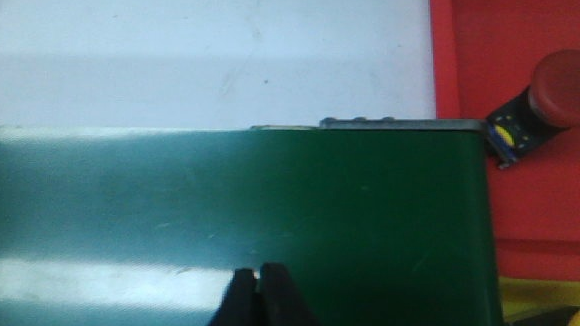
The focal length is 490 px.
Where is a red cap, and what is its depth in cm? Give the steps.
Location: (554, 93)
Endpoints: (554, 53), (554, 125)
Size in pixels = 125 - 53 = 72 px
Real size ~ 3.3 cm
Distance from the camera = focal length * real size / size in pixels = 490 * 3.3 / 72 = 22.5 cm
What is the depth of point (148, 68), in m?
0.32
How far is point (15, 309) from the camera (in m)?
0.22
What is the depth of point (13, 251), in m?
0.22
